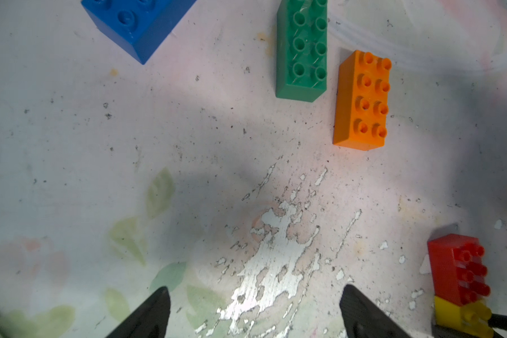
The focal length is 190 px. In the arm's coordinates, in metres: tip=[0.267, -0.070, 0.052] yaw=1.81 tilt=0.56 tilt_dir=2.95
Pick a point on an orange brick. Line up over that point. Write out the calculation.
Orange brick: at (360, 131)
Where the gripper would land: (240, 256)
Gap right in the picture ≈ 0.083 m
Gap up in the picture ≈ 0.084 m
Picture right, in the arm's axes = (cos(yaw), sin(yaw)) = (cos(1.81), sin(1.81)) = (-0.237, 0.972)
Picture up, in the arm's axes = (-sin(yaw), cos(yaw)) = (-0.972, -0.237)
Move = gap right * picture right + gap up * picture up = 0.083 * (-0.237, 0.972) + 0.084 * (-0.972, -0.237) = (-0.101, 0.061) m
Target = tip + move = (0.267, -0.070) + (-0.101, 0.061) = (0.166, -0.009) m
Distance to move = sqrt((-0.101)^2 + 0.061^2) = 0.118 m
Already lined up (within 0.02 m)? 0.118 >= 0.02, so no
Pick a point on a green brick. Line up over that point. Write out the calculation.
Green brick: at (302, 15)
Where the gripper would land: (240, 256)
Gap right in the picture ≈ 0.039 m
Gap up in the picture ≈ 0.156 m
Picture right, in the arm's axes = (cos(yaw), sin(yaw)) = (cos(1.81), sin(1.81)) = (-0.237, 0.972)
Picture up, in the arm's axes = (-sin(yaw), cos(yaw)) = (-0.972, -0.237)
Move = gap right * picture right + gap up * picture up = 0.039 * (-0.237, 0.972) + 0.156 * (-0.972, -0.237) = (-0.161, 0.001) m
Target = tip + move = (0.267, -0.070) + (-0.161, 0.001) = (0.106, -0.069) m
Distance to move = sqrt((-0.161)^2 + 0.001^2) = 0.161 m
Already lined up (within 0.02 m)? 0.161 >= 0.02, so no
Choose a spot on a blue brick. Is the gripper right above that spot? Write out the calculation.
Blue brick: at (136, 22)
Where the gripper would land: (240, 256)
Gap right in the picture ≈ -0.063 m
Gap up in the picture ≈ 0.137 m
Picture right, in the arm's axes = (cos(yaw), sin(yaw)) = (cos(1.81), sin(1.81)) = (-0.237, 0.972)
Picture up, in the arm's axes = (-sin(yaw), cos(yaw)) = (-0.972, -0.237)
Move = gap right * picture right + gap up * picture up = -0.063 * (-0.237, 0.972) + 0.137 * (-0.972, -0.237) = (-0.118, -0.094) m
Target = tip + move = (0.267, -0.070) + (-0.118, -0.094) = (0.149, -0.164) m
Distance to move = sqrt((-0.118)^2 + (-0.094)^2) = 0.151 m
Lined up (within 0.02 m)? 0.151 >= 0.02, so no
